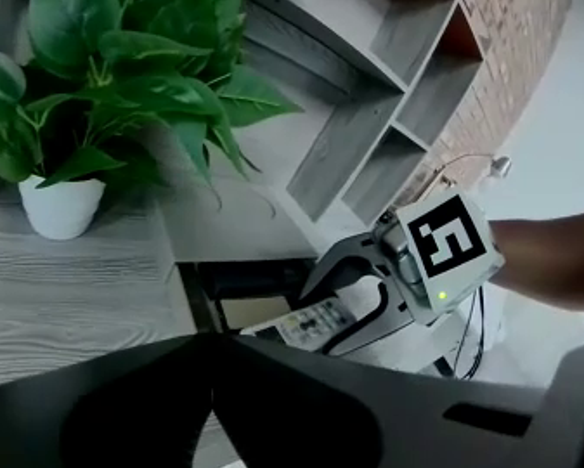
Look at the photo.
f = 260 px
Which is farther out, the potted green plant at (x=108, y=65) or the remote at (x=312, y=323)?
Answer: the remote
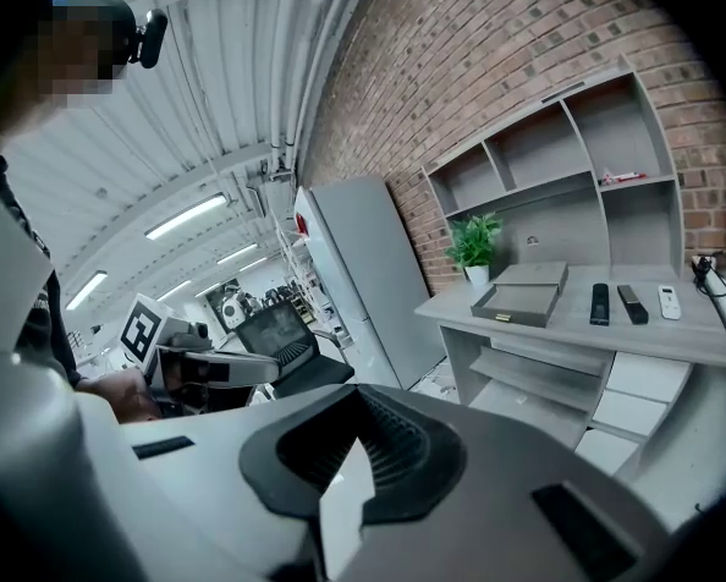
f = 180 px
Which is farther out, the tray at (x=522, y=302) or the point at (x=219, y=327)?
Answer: the point at (x=219, y=327)
